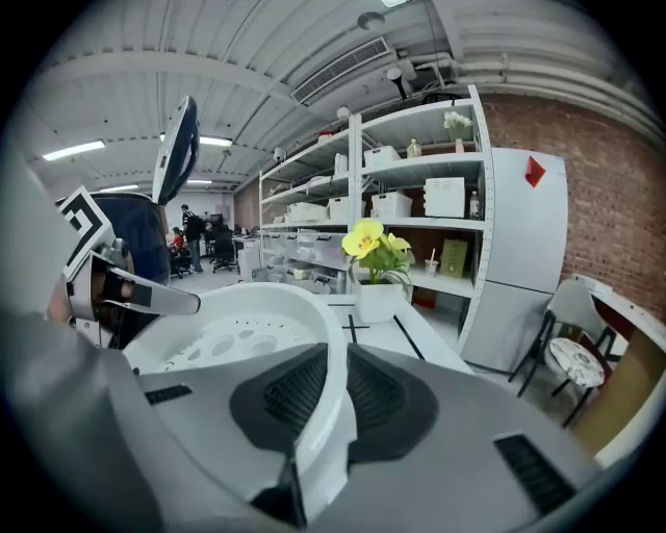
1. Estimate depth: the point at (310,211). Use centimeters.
154.6 cm
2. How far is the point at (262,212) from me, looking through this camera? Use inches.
98.9 in
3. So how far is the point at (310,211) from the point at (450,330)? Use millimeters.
1683 mm
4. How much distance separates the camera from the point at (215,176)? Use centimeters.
371.9 cm
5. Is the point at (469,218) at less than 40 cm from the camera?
no
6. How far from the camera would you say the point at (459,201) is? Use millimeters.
778 mm
